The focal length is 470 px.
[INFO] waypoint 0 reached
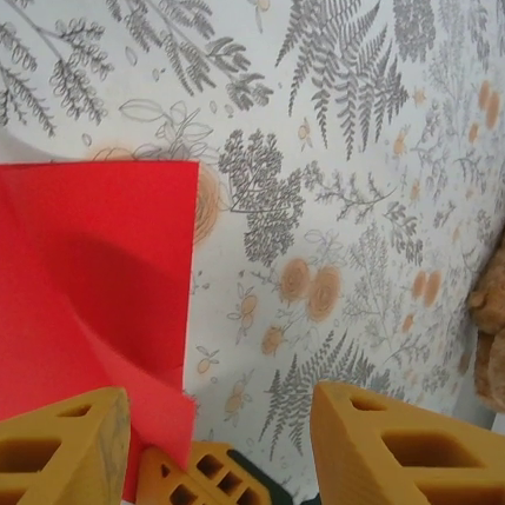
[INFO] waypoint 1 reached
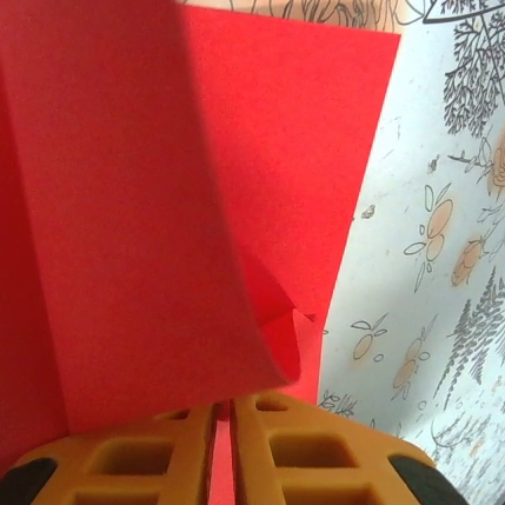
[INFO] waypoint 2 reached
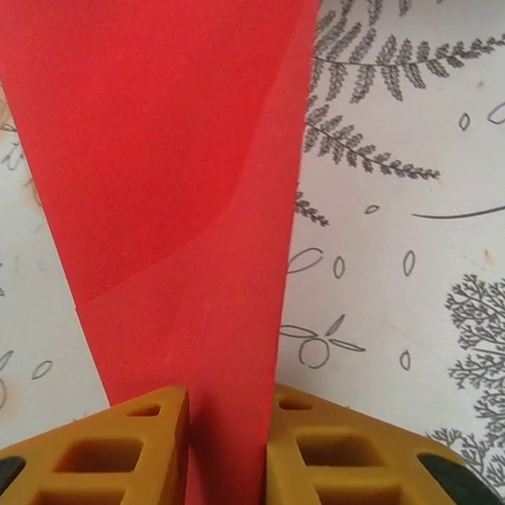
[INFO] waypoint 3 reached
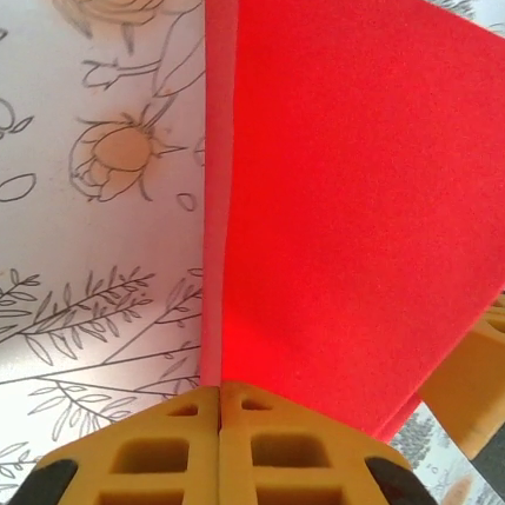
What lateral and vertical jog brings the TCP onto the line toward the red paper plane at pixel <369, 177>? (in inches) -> 1.3 inches to the right, 1.6 inches up
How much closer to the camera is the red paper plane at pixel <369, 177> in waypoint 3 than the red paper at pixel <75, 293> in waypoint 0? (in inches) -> 3.1 inches
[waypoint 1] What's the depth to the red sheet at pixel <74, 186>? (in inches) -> 2.2 inches
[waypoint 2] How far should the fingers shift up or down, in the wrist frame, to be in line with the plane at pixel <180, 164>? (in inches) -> 1.5 inches up
